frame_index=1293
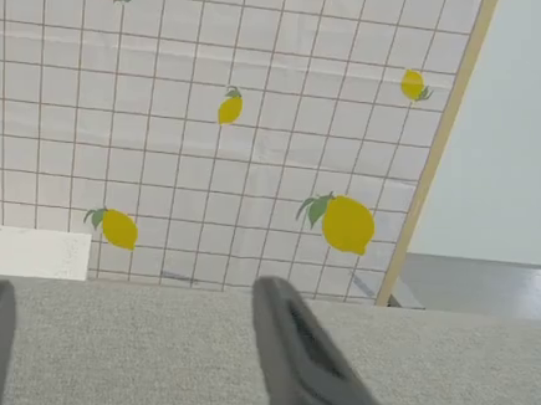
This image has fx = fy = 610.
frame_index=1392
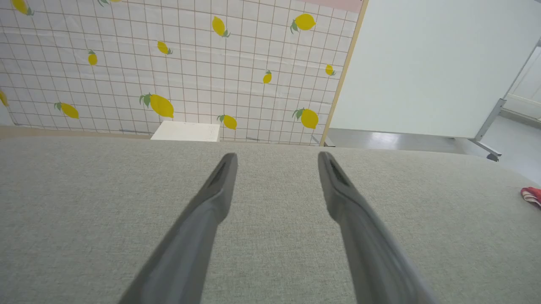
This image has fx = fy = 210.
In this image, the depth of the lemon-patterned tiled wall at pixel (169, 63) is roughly 721 mm.
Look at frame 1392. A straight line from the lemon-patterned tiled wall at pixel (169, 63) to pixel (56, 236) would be 673 mm long.
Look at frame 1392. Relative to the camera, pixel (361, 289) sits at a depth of 65 mm.
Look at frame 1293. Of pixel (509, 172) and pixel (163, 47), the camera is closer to pixel (163, 47).
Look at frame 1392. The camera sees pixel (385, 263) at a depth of 62 mm.
